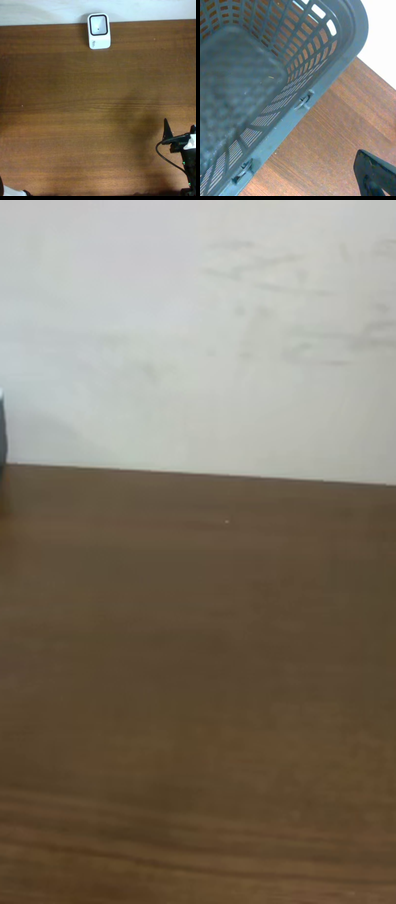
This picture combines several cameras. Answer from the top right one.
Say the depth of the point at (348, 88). about 56.5 cm
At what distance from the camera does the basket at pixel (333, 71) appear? about 21.4 cm
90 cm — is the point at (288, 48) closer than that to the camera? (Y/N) Y
